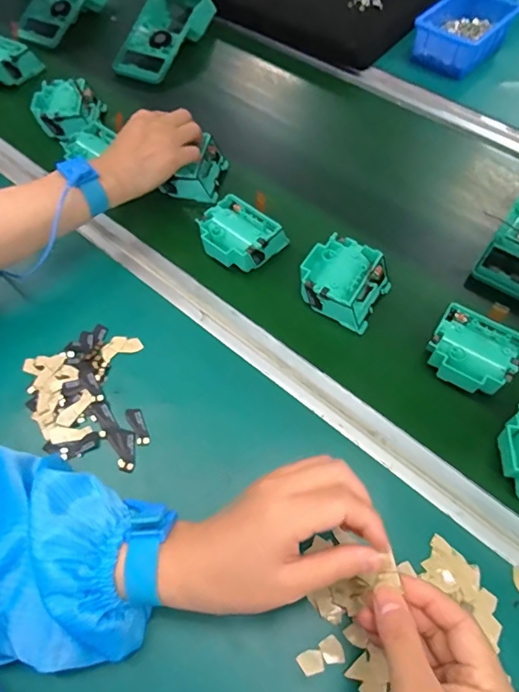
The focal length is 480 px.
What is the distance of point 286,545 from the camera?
27.8cm

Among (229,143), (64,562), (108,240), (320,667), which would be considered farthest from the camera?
(229,143)

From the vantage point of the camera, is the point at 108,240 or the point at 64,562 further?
the point at 108,240

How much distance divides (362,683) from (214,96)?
2.334 feet

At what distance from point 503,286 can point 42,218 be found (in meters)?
0.45

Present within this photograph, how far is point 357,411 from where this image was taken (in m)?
0.43

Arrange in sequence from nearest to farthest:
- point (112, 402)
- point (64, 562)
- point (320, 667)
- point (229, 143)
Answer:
point (64, 562), point (320, 667), point (112, 402), point (229, 143)

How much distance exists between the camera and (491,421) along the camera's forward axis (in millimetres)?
417

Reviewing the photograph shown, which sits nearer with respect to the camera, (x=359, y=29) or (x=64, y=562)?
(x=64, y=562)

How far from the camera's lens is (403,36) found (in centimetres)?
73.6

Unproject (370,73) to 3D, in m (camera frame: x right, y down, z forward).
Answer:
(0.164, -0.402, 0.706)

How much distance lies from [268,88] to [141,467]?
580mm

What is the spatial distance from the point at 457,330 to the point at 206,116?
476mm

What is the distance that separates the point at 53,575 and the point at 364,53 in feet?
2.50

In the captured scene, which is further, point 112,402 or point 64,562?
point 112,402

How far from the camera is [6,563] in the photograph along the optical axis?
29.4 cm

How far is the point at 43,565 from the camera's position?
0.28m

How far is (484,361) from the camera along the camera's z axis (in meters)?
0.41

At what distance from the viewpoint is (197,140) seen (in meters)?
0.51

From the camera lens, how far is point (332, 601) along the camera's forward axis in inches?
13.62

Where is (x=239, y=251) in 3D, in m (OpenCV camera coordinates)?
(-0.020, -0.095, 0.478)

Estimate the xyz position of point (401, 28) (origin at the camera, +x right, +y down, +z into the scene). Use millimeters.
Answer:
(216, -481, 726)

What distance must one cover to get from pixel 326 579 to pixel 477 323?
268 mm
